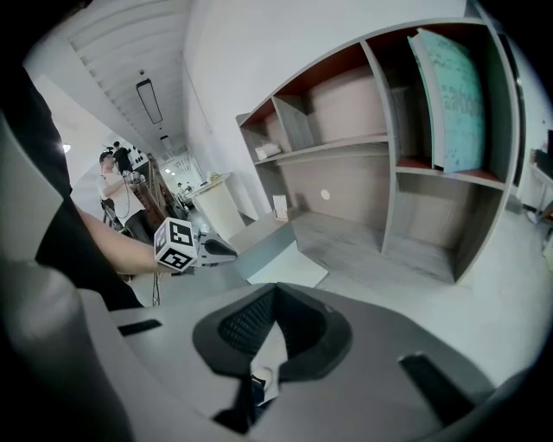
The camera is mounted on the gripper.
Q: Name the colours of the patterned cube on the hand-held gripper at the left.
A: Black and white
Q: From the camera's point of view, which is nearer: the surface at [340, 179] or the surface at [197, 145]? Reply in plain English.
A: Should be the surface at [340, 179].
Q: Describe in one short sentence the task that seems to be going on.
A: Someone seems to be using hand-held grippers to handle items at a desk with shelves.
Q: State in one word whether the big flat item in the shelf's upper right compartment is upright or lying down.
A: Upright
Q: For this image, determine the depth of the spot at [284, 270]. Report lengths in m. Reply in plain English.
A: 0.435 meters, roughly.
